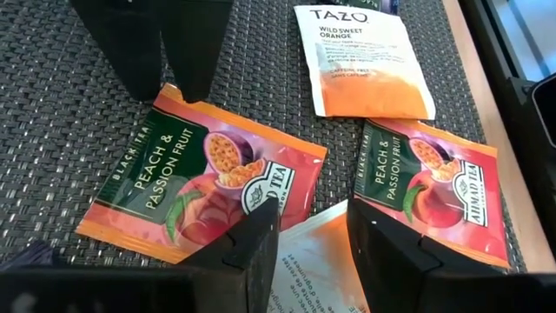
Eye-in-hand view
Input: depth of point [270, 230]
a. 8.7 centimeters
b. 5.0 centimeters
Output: a.
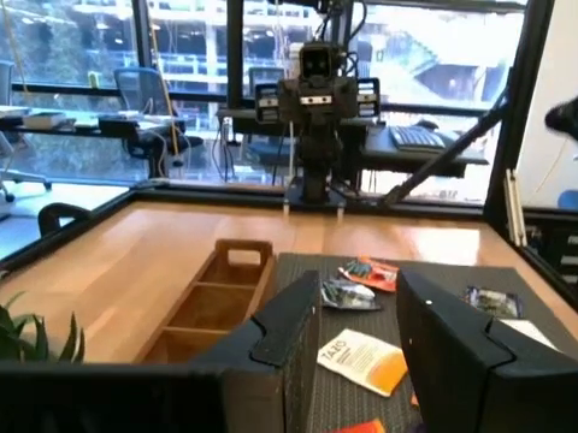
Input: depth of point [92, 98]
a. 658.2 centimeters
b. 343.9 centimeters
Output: b.
